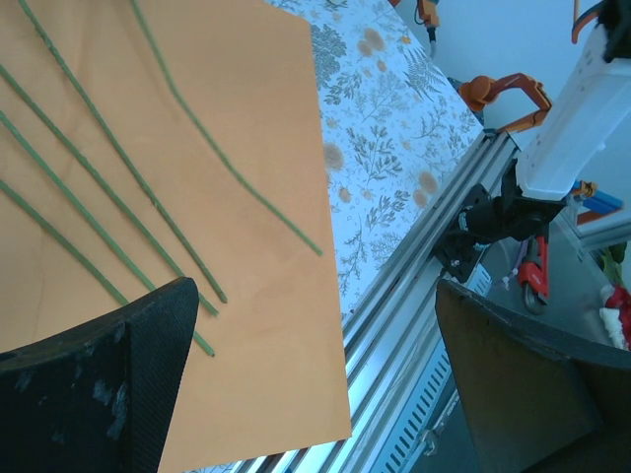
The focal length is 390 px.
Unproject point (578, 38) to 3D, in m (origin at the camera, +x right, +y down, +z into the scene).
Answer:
(0.448, -0.334, 0.643)

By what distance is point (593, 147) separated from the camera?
0.40m

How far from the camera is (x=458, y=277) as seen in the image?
54.9 centimetres

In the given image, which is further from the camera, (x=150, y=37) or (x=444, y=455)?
(x=444, y=455)

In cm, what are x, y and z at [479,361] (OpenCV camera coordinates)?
(4.7, 3.5, 10.7)

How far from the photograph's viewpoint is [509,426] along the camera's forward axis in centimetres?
9.1

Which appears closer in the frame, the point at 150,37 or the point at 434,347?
the point at 150,37

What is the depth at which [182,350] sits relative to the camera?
13.3 cm

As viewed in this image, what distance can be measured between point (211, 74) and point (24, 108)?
0.19 metres

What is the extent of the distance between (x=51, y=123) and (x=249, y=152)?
0.619 ft

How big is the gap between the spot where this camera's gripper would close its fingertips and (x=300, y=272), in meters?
0.28

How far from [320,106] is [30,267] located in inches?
15.09

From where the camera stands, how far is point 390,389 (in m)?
0.44

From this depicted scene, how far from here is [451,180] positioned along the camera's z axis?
635 mm

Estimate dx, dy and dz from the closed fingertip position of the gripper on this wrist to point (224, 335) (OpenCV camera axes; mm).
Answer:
(-83, 73, 210)

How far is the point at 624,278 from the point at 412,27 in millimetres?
701

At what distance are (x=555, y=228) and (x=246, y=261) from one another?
658mm

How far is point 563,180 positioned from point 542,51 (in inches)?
14.82

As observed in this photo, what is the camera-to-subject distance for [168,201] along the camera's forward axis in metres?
0.37

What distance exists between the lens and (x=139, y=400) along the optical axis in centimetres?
10.2

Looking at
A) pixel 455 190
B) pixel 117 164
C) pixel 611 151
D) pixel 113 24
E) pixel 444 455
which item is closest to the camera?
pixel 117 164

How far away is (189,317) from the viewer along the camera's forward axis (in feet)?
0.46

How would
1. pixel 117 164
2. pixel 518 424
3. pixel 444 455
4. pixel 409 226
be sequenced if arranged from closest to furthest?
pixel 518 424 → pixel 117 164 → pixel 444 455 → pixel 409 226

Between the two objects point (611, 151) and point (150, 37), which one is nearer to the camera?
point (150, 37)

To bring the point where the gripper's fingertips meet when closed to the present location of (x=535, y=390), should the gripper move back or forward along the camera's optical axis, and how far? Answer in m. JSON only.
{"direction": "back", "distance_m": 0.070}

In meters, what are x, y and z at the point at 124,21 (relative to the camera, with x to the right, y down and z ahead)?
(-0.199, -0.230, 0.407)

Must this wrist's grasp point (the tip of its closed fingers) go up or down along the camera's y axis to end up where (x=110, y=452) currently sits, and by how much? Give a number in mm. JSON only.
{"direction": "down", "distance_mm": 31}
